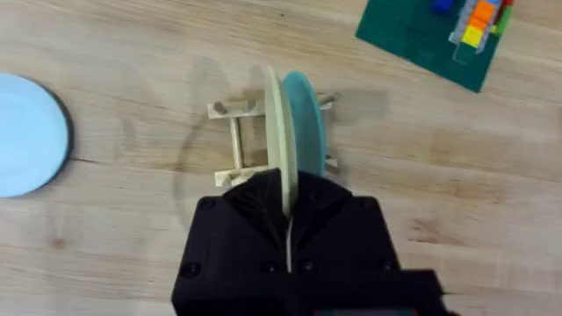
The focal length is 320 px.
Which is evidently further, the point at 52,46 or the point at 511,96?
the point at 511,96

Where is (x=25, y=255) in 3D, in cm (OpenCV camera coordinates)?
(-25.1, 9.9, 30.9)

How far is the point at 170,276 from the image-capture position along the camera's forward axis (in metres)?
0.331

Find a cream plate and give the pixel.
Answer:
[281, 123]

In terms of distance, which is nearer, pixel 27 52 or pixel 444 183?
pixel 27 52

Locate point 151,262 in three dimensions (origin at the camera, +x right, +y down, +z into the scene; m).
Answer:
(-0.137, 0.112, 0.328)

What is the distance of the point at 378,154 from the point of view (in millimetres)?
360

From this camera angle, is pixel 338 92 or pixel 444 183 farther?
pixel 444 183

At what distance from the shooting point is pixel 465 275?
38.3cm

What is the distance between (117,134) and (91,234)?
103 millimetres

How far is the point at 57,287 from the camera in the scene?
31.5 cm

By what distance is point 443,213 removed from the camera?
375 mm

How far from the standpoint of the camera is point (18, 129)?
29.9 centimetres

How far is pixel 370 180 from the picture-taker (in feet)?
1.179

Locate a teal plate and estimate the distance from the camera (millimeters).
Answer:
(309, 118), 233 millimeters

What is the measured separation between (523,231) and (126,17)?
0.509 m

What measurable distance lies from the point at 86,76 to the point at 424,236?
0.398 m

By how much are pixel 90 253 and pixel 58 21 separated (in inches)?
8.92

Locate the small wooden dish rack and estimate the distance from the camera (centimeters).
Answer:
(236, 144), 32.4 centimeters

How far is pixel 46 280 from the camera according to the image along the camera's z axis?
31.3 cm
